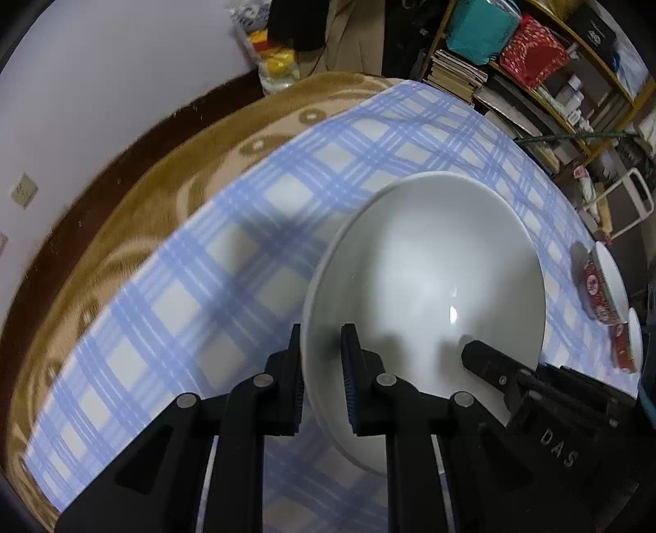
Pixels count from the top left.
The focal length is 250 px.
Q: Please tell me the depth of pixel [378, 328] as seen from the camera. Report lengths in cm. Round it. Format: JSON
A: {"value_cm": 14}
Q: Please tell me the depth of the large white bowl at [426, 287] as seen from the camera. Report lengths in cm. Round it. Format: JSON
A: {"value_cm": 15}
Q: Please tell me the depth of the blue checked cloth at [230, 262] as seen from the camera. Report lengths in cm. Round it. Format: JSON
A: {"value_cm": 16}
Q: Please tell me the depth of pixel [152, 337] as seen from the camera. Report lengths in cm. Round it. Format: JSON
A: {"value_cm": 13}
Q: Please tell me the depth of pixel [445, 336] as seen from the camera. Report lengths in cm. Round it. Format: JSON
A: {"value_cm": 15}
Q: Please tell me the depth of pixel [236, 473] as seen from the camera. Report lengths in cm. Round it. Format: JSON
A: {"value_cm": 4}
